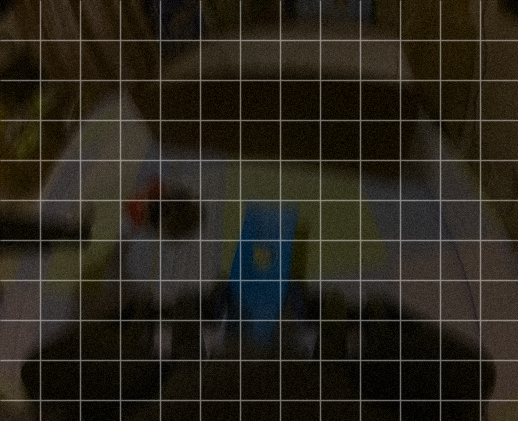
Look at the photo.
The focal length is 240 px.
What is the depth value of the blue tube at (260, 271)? ~0.149 m
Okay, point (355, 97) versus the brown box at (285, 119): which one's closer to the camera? Point (355, 97)
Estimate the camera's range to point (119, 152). ~0.384 m
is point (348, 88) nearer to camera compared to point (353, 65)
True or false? True
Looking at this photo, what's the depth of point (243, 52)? ~0.385 m
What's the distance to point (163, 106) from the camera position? ~0.258 m
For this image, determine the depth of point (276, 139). ~0.247 m
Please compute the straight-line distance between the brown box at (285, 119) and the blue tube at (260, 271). ~0.151 m
